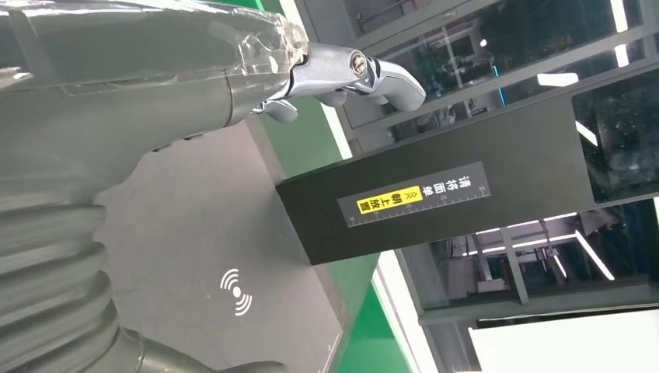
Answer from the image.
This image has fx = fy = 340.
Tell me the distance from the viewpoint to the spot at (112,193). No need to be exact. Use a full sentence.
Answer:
From the lens, the spot at (112,193) is about 30 cm away.
